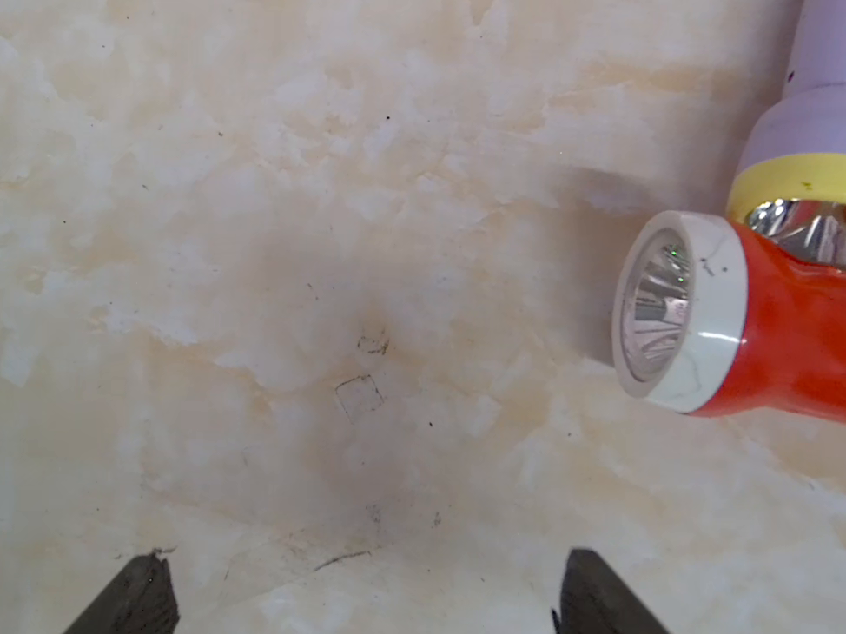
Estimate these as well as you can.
**Do your fingertips sit right of the red flashlight at (743, 328)? (Y/N)**
N

**Would the fingertips undershoot the level of the red flashlight at (743, 328) were the gripper moved 3 centimetres forward along its axis? (Y/N)**
Y

